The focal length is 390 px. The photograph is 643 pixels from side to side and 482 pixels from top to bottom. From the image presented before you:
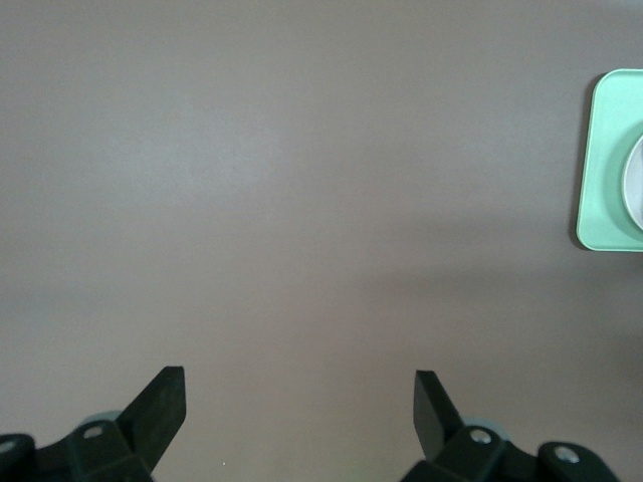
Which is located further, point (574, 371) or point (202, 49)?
point (574, 371)

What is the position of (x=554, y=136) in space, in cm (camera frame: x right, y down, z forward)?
(34.6, -16.5, 58.2)

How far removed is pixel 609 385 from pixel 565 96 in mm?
468

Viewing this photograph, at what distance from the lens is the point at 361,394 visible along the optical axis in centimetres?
63.8

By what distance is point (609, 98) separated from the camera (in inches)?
22.53

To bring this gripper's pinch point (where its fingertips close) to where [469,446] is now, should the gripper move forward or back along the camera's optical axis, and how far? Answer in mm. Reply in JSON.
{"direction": "back", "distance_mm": 63}

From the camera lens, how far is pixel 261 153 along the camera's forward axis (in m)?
0.587

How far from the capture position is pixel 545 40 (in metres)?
0.563

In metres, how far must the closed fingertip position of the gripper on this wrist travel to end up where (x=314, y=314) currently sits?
0.459

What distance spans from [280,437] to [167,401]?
0.581m

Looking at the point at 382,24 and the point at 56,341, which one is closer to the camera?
the point at 382,24

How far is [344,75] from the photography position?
0.571m

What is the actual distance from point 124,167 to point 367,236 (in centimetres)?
38.7

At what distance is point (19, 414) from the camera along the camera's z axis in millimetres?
646

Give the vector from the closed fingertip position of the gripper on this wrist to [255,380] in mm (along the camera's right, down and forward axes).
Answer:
(-103, 159, 472)

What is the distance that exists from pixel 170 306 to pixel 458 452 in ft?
1.948

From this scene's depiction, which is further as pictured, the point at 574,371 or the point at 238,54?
the point at 574,371

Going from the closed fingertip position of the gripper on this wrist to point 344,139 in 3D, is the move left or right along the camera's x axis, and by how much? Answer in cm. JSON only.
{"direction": "right", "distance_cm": 3.9}

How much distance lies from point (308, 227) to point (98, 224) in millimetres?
327

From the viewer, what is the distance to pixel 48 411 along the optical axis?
0.645 meters

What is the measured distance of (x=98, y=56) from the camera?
0.568 meters

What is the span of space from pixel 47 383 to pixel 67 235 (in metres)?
0.252

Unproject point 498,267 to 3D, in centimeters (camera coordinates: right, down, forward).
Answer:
(27.4, 3.5, 61.0)

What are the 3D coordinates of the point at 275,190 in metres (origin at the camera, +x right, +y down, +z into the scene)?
(-0.074, -0.084, 0.595)

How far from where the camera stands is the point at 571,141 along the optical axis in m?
0.583
